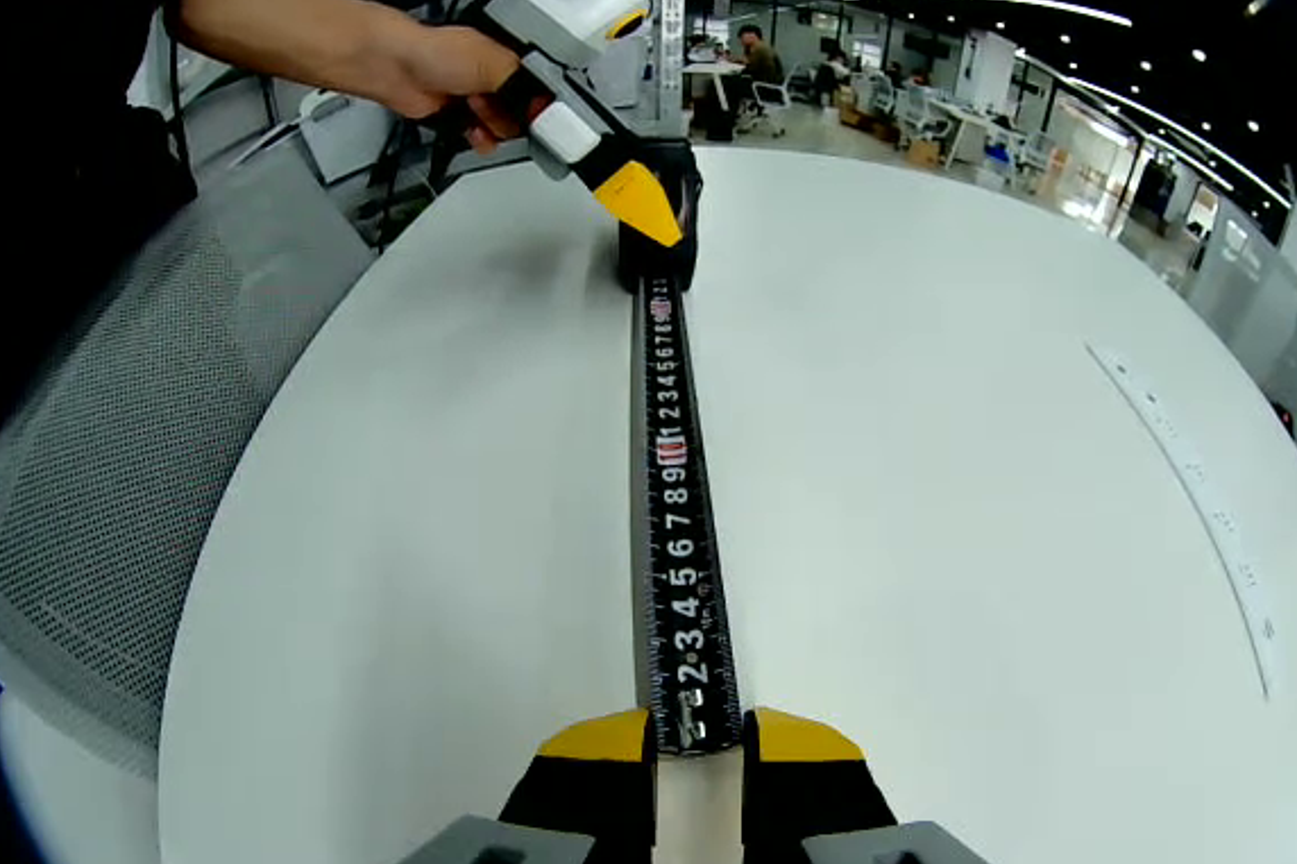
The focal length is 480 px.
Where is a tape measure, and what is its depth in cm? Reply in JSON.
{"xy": [692, 701], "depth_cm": 10.9}
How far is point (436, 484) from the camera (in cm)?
17.0
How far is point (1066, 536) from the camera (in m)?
0.162
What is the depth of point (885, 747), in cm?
11.8
